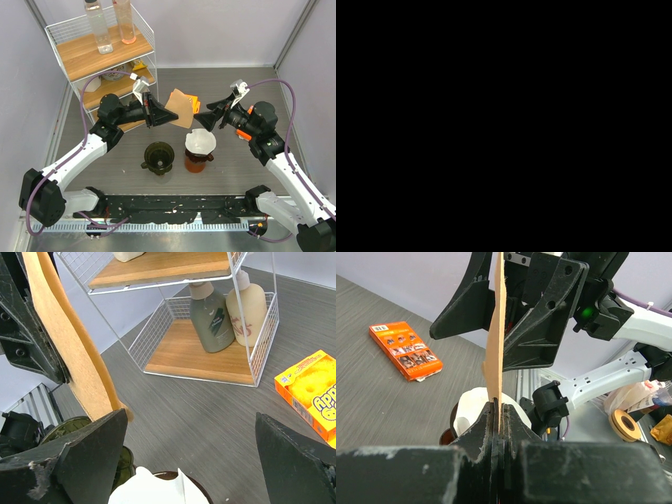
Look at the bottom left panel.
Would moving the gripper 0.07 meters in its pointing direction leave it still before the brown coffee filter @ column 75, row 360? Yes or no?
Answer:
no
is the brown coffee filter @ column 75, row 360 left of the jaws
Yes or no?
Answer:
yes
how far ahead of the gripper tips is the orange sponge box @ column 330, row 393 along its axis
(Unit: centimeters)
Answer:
16.4 centimeters
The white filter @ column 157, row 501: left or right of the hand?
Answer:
left
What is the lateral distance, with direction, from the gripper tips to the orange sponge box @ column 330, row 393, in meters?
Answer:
right 0.223 meters
